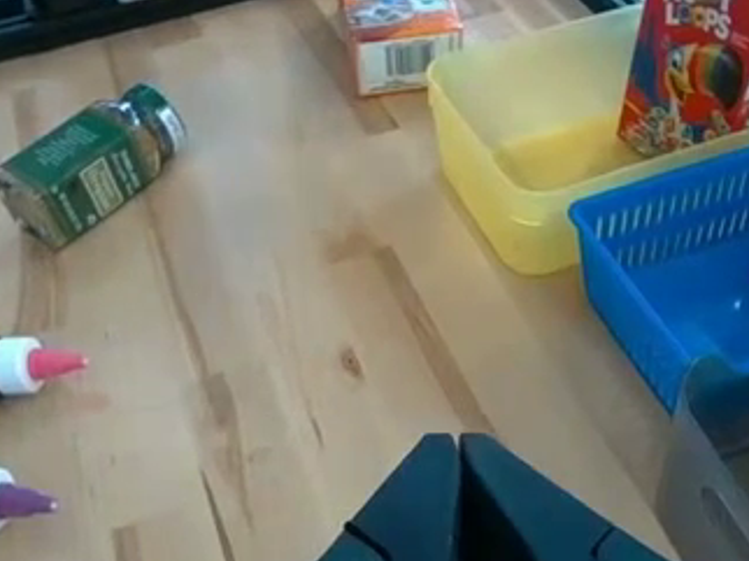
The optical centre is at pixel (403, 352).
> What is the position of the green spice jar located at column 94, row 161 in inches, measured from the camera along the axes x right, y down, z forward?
(-6.8, -4.1, 16.9)
